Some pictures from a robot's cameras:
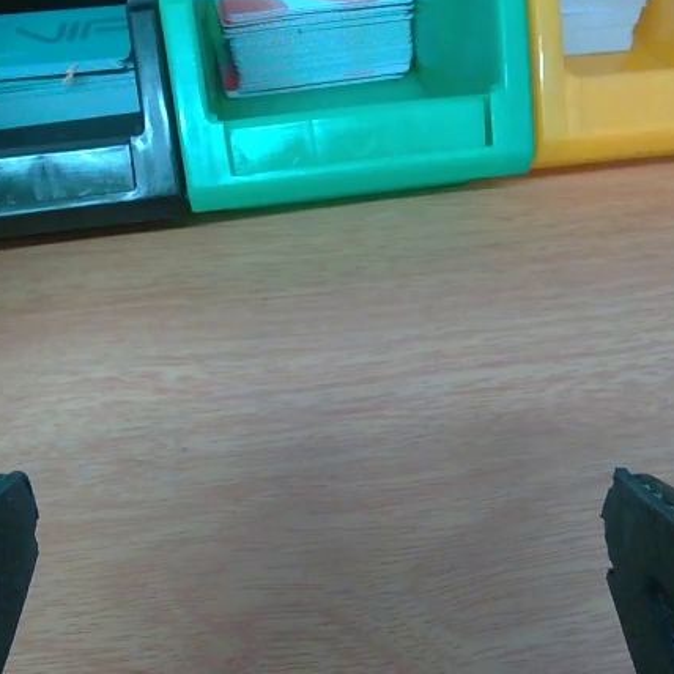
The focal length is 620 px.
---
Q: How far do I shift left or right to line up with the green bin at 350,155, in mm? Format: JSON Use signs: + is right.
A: {"right_mm": 11}
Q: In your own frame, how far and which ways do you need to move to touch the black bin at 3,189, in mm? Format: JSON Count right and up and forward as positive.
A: {"right_mm": -105, "up_mm": 13, "forward_mm": 128}
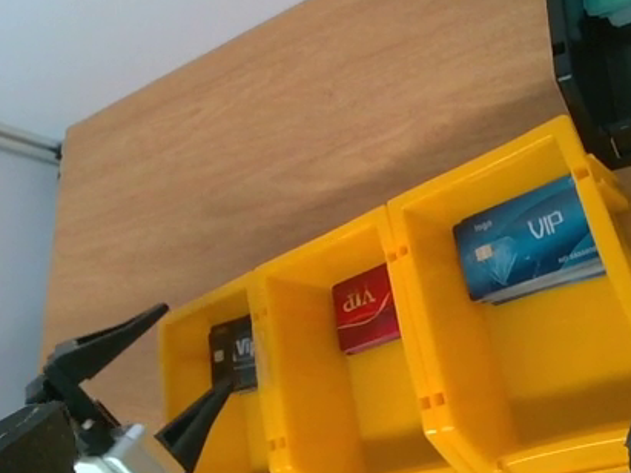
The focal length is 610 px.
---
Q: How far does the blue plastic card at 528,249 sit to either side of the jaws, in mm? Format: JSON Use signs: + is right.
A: {"right_mm": 108}
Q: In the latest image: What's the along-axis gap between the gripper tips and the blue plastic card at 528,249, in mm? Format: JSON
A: {"answer_mm": 251}
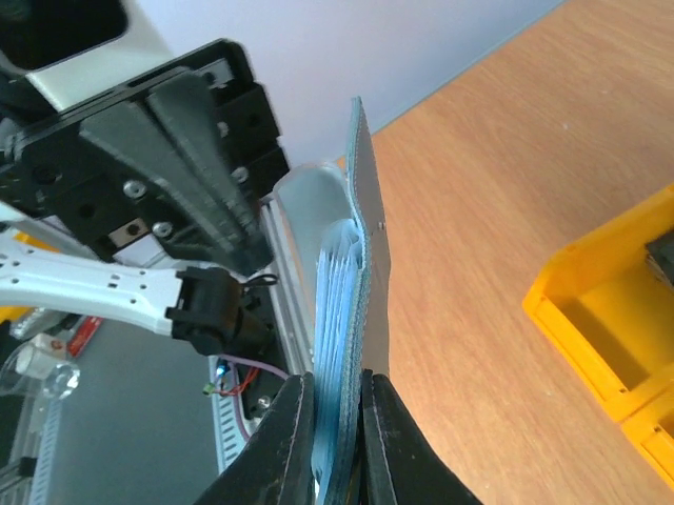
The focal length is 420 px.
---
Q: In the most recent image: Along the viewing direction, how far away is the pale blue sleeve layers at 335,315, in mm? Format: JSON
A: {"answer_mm": 94}
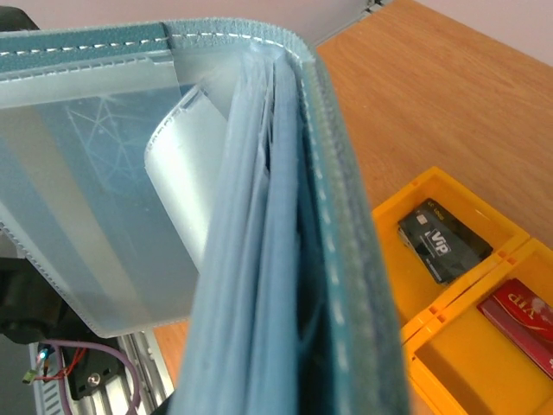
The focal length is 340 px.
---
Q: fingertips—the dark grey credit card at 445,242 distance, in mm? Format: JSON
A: {"answer_mm": 346}
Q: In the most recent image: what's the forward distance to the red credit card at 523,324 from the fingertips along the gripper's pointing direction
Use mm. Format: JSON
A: {"answer_mm": 189}
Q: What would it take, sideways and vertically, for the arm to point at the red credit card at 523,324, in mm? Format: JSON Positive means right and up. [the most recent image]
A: {"right_mm": 254, "up_mm": -189}
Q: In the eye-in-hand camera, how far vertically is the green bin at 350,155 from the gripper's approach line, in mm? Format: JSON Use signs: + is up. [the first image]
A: {"up_mm": 21}
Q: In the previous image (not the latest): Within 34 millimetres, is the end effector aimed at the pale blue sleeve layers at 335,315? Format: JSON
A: {"answer": true}
